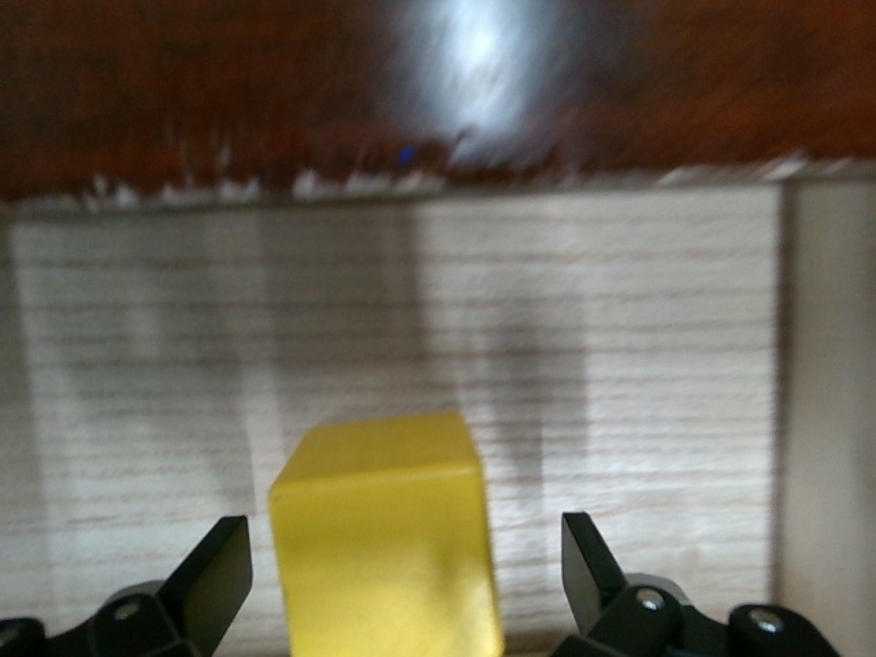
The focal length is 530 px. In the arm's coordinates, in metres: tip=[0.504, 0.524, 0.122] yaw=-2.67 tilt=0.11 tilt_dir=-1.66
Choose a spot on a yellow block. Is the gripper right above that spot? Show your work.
Yellow block: pixel (378, 505)
Where the gripper would land: (406, 523)
Gap right in the picture ≈ -0.006 m
Gap up in the picture ≈ 0.024 m
Picture right, in the arm's axes = (cos(yaw), sin(yaw)) = (cos(-2.67), sin(-2.67)) = (-0.891, -0.454)
Picture up, in the arm's axes = (-sin(yaw), cos(yaw)) = (0.454, -0.891)
Move = gap right × picture right + gap up × picture up = -0.006 × (-0.891, -0.454) + 0.024 × (0.454, -0.891) = (0.016, -0.019) m
Goal = tip + move = (0.504, 0.524) + (0.016, -0.019) = (0.520, 0.505) m
Length of the move = √(0.016² + (-0.019)²) = 0.025 m
Lined up (within 0.02 m)? 0.025 ≥ 0.02, so no
